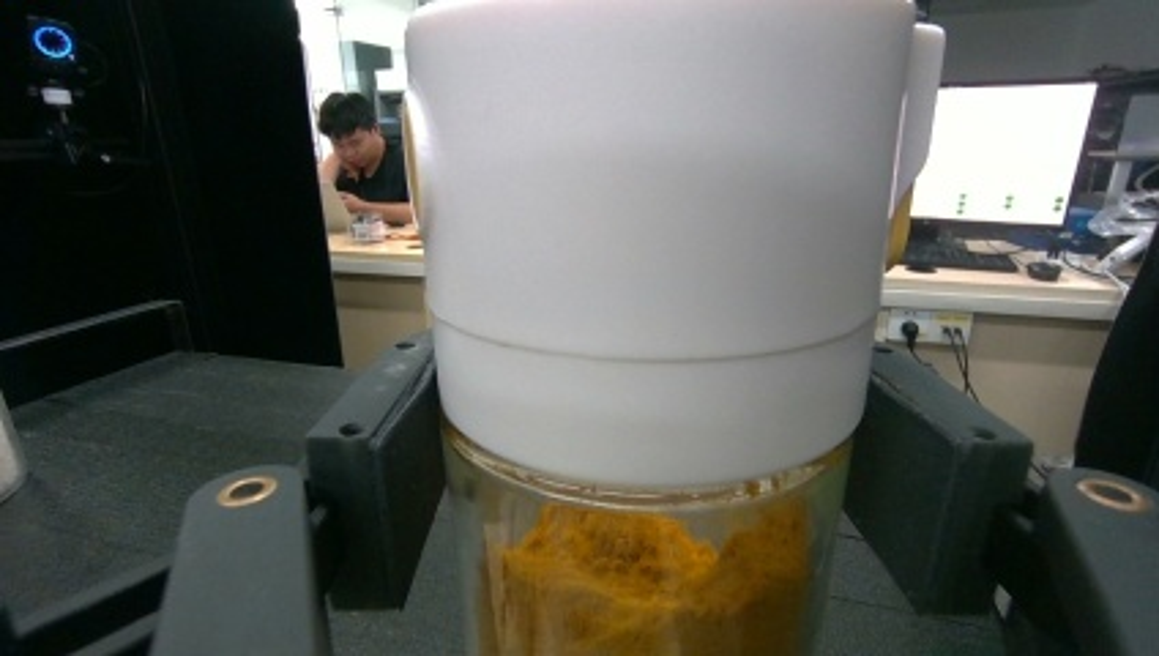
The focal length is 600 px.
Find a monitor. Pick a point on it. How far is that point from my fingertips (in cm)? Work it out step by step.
Where the fingertips would meet: at (626, 363), depth: about 11.2 cm
Monitor: at (1001, 151), depth: about 152.7 cm
Forward = object depth - fingertip depth = 152.7 - 11.2 = 141.5 cm
Right of the fingertips: about 108.4 cm
Down from the fingertips: about -46.4 cm
Total distance = sqrt(forward^2 + right^2 + down^2) = sqrt(141.5^2 + 108.4^2 + (-46.4)^2) = 184.2 cm
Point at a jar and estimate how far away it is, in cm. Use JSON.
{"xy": [657, 274], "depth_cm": 5.5}
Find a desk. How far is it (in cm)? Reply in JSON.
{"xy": [378, 250], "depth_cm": 156.9}
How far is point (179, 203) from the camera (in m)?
1.177
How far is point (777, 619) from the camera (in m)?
0.073
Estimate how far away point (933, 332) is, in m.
1.299
